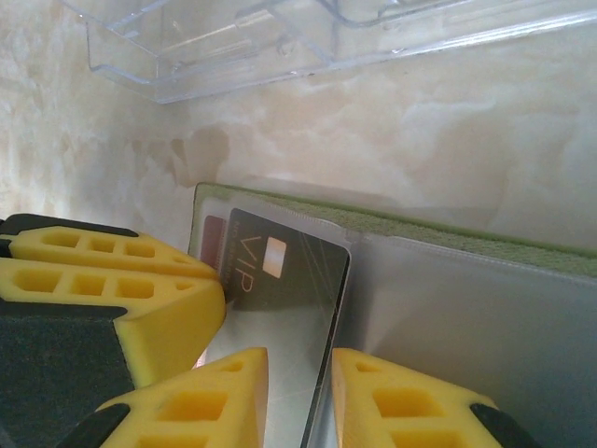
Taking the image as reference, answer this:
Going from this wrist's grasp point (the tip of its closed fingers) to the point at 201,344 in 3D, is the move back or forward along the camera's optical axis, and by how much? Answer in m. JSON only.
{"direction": "forward", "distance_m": 0.022}

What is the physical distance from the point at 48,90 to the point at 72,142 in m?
0.06

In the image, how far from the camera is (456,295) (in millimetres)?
91

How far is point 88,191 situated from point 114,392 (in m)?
0.17

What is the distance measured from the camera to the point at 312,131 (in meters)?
0.12

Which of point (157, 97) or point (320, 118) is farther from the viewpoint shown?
point (157, 97)

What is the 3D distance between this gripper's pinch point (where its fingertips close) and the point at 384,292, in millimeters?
31

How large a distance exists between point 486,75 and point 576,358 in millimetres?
66

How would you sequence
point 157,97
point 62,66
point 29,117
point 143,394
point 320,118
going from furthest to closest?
point 29,117, point 62,66, point 157,97, point 320,118, point 143,394

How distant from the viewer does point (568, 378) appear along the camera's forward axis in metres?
0.08

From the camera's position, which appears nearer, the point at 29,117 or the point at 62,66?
the point at 62,66

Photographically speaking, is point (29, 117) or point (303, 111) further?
point (29, 117)

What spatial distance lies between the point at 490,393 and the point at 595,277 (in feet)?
0.12

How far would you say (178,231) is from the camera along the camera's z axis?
164 mm

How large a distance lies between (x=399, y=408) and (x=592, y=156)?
0.06m

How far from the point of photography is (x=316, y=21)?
0.12 metres

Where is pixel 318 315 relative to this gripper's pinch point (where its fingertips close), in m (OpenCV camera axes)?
(0.005, -0.009, 0.017)

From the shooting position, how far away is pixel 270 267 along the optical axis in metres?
0.12

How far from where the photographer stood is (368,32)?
10.4cm

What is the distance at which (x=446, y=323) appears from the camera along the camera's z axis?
0.09 meters

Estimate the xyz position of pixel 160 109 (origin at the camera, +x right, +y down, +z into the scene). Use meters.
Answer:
(-0.065, -0.055, 0.171)

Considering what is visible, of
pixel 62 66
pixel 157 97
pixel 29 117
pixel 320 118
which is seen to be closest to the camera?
pixel 320 118

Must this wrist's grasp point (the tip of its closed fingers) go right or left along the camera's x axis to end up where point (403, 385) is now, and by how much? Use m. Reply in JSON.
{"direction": "right", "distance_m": 0.020}

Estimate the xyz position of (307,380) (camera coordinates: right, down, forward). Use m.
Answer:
(0.003, 0.047, 0.113)

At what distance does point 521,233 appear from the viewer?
82 mm

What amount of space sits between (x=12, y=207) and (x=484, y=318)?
38.1 centimetres

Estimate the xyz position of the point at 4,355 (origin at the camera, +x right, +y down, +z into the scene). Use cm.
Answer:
(-6.5, 2.8, 8.0)
